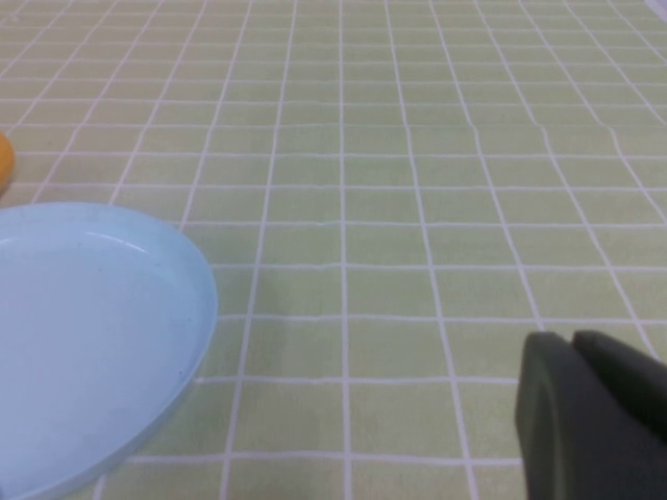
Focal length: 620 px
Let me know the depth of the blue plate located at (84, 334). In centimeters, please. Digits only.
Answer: 29.2
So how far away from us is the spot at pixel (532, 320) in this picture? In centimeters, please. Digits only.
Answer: 31.0
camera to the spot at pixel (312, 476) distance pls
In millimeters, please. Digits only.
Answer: 243
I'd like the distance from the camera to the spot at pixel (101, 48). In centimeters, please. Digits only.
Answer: 54.1
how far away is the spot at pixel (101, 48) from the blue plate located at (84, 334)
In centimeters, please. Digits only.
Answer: 33.9
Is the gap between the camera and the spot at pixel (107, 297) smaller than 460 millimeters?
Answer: Yes
